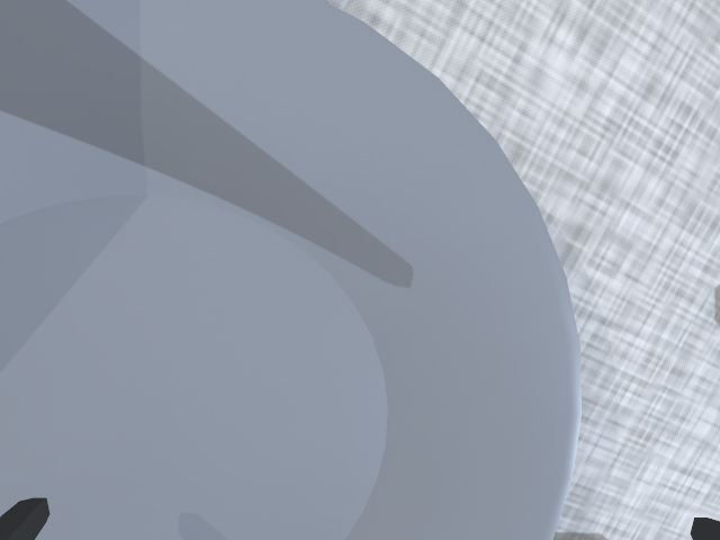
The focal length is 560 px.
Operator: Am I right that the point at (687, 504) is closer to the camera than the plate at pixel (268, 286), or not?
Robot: No.
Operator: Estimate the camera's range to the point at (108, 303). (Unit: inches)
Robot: 4.3 inches.
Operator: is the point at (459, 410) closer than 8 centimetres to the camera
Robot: No.
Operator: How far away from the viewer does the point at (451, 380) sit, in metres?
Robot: 0.124 metres.
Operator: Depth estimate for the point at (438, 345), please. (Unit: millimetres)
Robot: 122 millimetres.
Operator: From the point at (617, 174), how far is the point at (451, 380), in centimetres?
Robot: 6.3 centimetres.
